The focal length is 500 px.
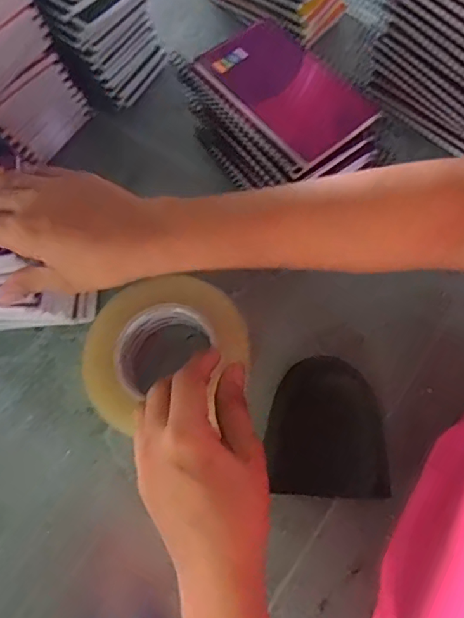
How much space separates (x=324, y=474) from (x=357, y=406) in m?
0.06

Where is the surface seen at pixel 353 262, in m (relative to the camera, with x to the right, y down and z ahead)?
(0.075, -0.029, 0.305)

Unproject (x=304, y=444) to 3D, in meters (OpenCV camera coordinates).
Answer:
(0.057, 0.103, 0.396)

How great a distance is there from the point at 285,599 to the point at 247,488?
178mm

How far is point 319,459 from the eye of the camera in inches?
15.51

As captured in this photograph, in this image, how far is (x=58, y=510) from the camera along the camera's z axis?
1.400ft

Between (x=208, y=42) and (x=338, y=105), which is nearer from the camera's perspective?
(x=338, y=105)

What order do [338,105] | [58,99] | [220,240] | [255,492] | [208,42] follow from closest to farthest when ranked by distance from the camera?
[255,492], [220,240], [338,105], [58,99], [208,42]

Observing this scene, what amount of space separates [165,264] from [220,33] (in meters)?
0.43

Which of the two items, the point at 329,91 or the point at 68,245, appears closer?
the point at 68,245

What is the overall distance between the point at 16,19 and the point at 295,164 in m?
0.27

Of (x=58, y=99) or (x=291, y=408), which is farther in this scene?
(x=58, y=99)

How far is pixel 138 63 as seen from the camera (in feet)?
1.76

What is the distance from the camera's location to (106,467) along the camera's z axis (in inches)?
16.99

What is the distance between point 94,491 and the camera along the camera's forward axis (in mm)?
428

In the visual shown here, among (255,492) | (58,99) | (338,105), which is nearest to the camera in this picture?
(255,492)

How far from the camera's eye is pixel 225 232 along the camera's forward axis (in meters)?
0.29

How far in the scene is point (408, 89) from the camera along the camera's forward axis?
0.48 m

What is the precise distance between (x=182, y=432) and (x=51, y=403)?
22.9cm

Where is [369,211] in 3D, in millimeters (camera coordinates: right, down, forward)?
(79, -56, 280)

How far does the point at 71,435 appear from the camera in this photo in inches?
17.38

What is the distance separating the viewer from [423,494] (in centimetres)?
34.5

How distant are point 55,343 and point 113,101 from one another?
10.39 inches
